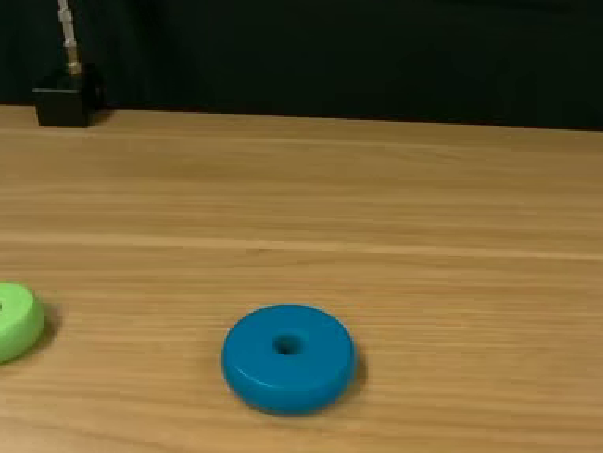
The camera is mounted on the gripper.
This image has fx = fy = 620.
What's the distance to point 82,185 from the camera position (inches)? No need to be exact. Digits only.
19

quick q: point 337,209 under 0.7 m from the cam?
Yep.

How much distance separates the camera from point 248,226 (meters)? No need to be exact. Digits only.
0.44

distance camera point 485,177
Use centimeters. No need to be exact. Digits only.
52

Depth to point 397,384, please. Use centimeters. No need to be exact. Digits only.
31

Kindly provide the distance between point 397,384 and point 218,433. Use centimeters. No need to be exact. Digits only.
9

